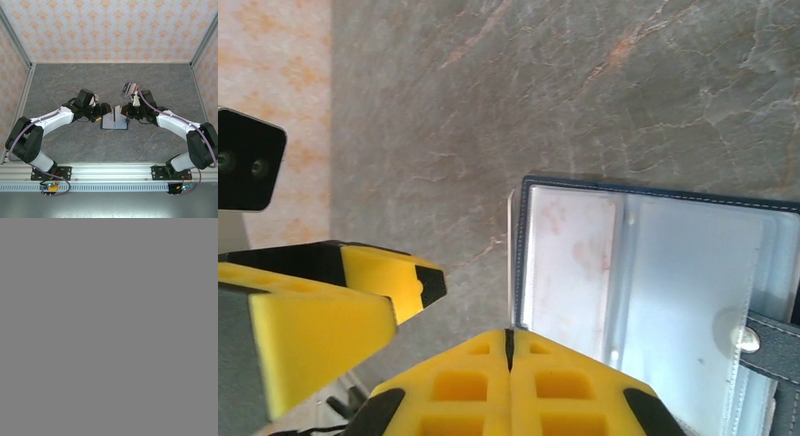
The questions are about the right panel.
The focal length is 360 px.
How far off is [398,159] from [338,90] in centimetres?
26.1

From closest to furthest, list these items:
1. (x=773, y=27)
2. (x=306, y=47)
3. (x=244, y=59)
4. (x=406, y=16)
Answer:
1. (x=773, y=27)
2. (x=406, y=16)
3. (x=244, y=59)
4. (x=306, y=47)

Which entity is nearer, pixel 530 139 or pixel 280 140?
pixel 280 140

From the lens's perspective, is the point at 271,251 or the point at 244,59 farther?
the point at 244,59

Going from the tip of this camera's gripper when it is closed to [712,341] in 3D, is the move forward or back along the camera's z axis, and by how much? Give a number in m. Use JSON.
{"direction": "forward", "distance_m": 0.051}

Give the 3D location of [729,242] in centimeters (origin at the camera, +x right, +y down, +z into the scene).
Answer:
(8.6, 1.1, 14.0)

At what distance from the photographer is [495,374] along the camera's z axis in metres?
0.068

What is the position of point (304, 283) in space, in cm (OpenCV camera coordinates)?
(-6.9, 2.3, 11.8)

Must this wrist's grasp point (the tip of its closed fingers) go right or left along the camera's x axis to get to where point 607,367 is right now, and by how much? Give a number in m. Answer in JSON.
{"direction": "right", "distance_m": 0.019}

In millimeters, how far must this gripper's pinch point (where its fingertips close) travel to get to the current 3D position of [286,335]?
64

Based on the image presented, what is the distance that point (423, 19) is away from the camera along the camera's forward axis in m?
0.341

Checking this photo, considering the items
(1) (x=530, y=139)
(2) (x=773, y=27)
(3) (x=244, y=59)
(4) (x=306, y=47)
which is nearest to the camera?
(2) (x=773, y=27)

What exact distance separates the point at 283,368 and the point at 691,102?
182 millimetres

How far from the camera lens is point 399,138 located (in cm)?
38.6

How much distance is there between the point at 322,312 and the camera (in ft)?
0.344

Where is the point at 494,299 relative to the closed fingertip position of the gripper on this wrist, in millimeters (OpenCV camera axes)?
(-14, 28, 175)

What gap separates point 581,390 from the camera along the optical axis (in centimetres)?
7.0

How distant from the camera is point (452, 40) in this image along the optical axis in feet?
0.999

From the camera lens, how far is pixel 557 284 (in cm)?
20.7

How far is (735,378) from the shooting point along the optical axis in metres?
0.138

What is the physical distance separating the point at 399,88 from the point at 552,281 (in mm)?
289

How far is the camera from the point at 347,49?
0.512 meters

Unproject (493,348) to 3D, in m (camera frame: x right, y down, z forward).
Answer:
(-0.004, 0.030, 0.080)

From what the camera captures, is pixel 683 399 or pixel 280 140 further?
pixel 280 140

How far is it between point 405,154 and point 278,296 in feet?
0.970

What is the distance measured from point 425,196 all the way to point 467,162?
7.6 cm

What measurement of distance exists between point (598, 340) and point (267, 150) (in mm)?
190
